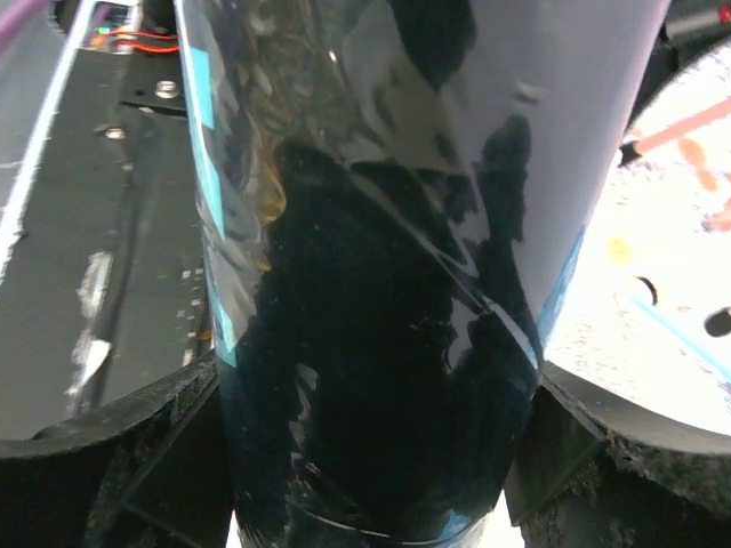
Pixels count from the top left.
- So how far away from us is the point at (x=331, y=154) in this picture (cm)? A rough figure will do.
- Estimated at 6cm.
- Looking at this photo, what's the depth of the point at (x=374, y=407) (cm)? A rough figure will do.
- Roughly 8cm.
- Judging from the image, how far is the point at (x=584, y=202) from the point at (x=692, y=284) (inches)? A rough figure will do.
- Somewhere around 18in.
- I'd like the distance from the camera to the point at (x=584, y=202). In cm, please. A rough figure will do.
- The camera is 7cm from the point at (x=584, y=202).
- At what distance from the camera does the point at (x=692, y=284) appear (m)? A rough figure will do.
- 0.44m, roughly.
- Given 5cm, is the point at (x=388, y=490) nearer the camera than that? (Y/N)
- N
